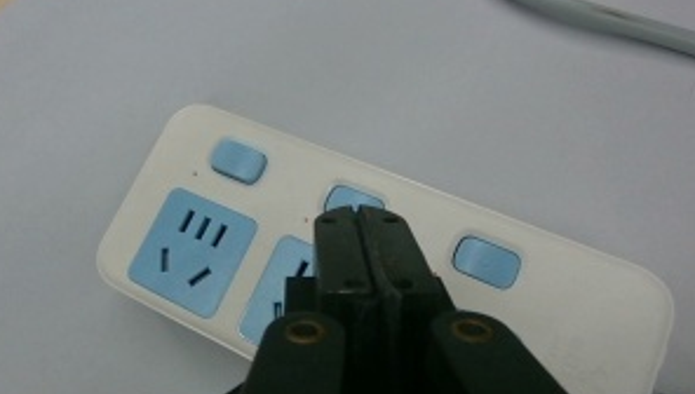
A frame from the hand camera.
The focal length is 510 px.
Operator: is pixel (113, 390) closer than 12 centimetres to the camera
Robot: No.
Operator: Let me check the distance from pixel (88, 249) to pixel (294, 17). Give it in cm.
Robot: 13.0 centimetres.
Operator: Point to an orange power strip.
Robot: I don't see any orange power strip in this image.
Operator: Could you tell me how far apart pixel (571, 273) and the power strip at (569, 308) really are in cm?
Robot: 1.0 centimetres.
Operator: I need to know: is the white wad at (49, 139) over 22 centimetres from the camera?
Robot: This photo doesn't show any white wad.
